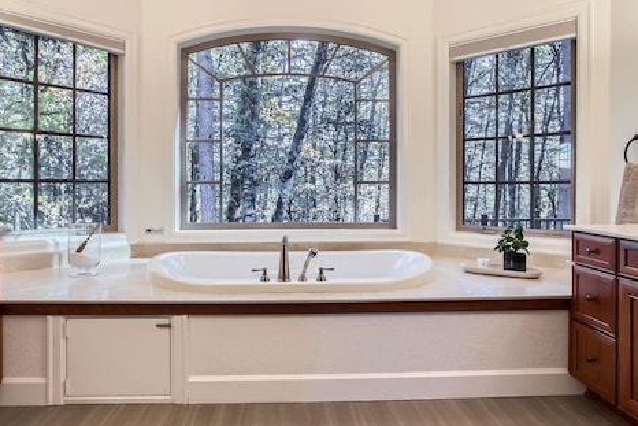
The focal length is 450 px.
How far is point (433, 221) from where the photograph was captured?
3.35 metres

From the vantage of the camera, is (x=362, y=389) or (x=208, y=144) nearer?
(x=362, y=389)

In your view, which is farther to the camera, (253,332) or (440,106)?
(440,106)

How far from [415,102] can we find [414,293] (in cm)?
157

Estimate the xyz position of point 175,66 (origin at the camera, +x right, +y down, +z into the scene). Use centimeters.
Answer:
(-103, -105, 316)

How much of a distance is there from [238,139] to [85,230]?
123cm

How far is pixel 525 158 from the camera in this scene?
3061 mm

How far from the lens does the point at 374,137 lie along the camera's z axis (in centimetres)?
343

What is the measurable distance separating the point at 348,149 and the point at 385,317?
1537 millimetres

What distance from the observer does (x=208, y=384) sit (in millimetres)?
2191

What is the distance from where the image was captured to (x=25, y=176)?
9.08 ft

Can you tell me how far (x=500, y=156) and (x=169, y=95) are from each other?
7.78 ft

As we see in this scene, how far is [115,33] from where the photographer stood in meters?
2.98

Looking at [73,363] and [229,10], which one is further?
[229,10]

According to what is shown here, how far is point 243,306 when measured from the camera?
2.18 metres

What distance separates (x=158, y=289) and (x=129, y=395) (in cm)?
50

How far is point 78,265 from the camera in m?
2.69

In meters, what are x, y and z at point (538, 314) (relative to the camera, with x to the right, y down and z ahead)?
(1.11, 0.51, 2.34)

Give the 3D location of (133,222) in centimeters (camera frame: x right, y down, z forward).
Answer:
(-131, 6, 314)

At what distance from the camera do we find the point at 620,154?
2588 mm

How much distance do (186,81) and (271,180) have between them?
967mm
